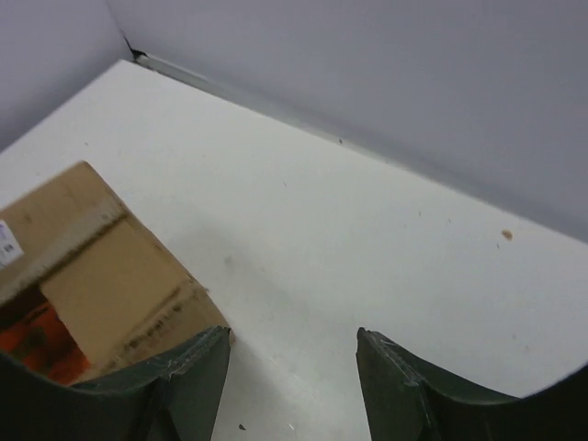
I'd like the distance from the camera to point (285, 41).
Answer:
Approx. 53.0 cm.
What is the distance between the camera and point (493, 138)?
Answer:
Approx. 45.1 cm.
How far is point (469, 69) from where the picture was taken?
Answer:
Approx. 40.4 cm.
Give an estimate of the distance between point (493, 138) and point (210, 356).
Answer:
Approx. 46.4 cm.
